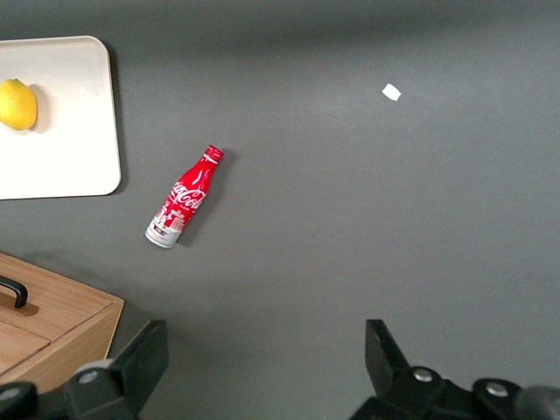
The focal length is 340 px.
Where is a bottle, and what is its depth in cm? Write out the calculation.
Position in the image: (187, 194)
Opposite edges: (155, 243), (217, 148)
Size in the image = √((217 − 155)² + (243 − 148)²) = 113 px
Actual size ≈ 19.0 cm
Depth = focal length × actual size / size in the image = 340 × 19.0 / 113 = 57.2 cm
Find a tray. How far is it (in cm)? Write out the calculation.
Position in the image: (65, 157)
Opposite edges: (54, 38), (60, 196)
Size in the image = √((60 − 54)² + (196 − 38)²) = 158 px
Actual size ≈ 27.2 cm
Depth = focal length × actual size / size in the image = 340 × 27.2 / 158 = 58.5 cm
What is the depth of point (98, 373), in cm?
9.9
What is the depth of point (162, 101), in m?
0.580
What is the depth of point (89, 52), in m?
0.574
